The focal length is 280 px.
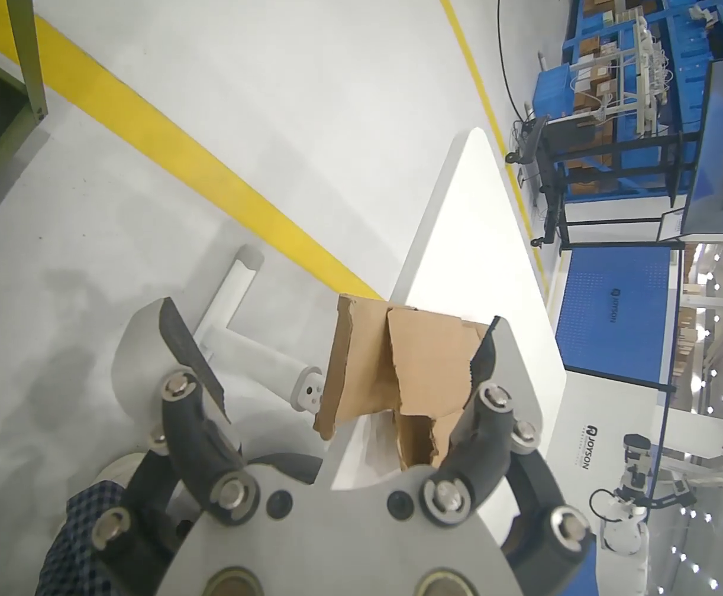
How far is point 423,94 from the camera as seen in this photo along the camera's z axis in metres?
1.25

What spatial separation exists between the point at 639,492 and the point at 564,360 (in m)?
2.83

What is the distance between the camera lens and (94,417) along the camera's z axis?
1.654 feet

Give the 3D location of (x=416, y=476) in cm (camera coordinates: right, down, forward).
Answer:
(1.2, 4.0, 6.2)

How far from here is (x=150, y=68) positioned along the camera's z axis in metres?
0.54

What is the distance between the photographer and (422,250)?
0.22m

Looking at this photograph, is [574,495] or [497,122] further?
[574,495]

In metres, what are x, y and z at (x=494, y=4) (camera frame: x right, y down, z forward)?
(0.855, -1.870, 1.732)

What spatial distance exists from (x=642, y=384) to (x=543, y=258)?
145.1cm

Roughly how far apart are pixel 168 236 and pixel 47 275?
225 millimetres

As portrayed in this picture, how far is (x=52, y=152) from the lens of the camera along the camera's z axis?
0.44 meters

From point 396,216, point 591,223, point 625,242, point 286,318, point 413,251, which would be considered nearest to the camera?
point 413,251

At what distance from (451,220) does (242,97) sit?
728 millimetres

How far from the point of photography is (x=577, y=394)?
9.169ft

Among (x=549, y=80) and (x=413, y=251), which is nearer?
(x=413, y=251)

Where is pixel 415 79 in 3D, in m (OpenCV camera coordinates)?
(0.227, -0.921, 1.192)

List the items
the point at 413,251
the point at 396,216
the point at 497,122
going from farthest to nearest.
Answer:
the point at 497,122
the point at 396,216
the point at 413,251

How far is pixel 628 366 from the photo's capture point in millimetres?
2657

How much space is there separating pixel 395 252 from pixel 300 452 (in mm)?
828

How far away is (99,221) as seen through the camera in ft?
1.65

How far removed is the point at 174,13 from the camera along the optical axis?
0.55m

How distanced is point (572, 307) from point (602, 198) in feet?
3.79
